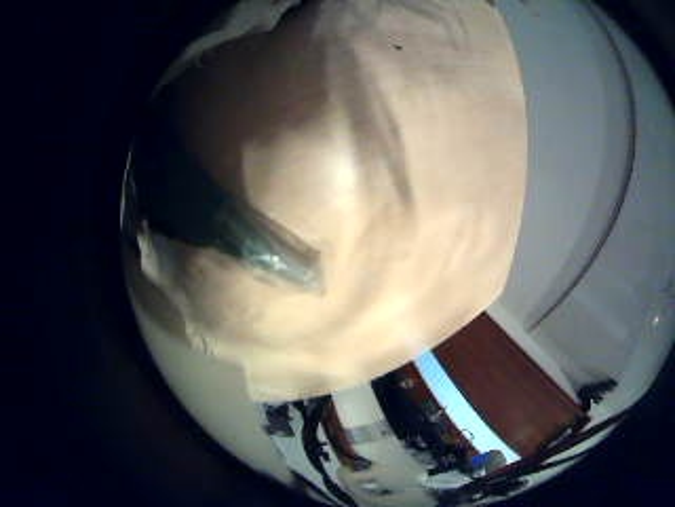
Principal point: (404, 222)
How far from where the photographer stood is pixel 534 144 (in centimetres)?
40.9

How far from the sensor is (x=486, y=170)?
9.3cm

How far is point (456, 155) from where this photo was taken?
0.078 meters

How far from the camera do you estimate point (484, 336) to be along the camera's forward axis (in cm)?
104.9

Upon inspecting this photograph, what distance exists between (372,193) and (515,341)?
151.4 centimetres

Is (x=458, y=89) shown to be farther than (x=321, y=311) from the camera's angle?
No

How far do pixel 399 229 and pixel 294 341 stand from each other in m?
0.118

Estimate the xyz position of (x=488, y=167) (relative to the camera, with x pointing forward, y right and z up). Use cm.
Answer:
(9.3, 5.5, 3.6)

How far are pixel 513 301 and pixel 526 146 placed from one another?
126.0 cm

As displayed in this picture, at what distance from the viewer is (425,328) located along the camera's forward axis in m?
0.159

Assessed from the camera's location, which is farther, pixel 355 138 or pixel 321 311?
pixel 321 311

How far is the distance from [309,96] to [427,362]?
161.4 centimetres

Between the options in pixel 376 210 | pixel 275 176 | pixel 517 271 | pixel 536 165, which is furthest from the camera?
pixel 517 271

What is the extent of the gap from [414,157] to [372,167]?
0.020m

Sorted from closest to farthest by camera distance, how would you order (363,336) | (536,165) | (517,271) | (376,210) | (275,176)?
(275,176)
(376,210)
(363,336)
(536,165)
(517,271)

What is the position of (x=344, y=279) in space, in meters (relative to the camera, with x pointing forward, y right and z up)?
(0.081, -0.033, -0.031)

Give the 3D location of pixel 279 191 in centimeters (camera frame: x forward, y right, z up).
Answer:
(5.0, -4.8, 1.2)

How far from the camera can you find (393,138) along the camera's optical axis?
0.201ft

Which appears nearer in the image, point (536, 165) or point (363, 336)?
point (363, 336)

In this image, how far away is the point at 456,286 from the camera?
14.3cm

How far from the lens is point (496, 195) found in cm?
11.0

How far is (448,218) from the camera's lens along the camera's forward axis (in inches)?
3.78

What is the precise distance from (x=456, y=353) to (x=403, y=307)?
1.471 m
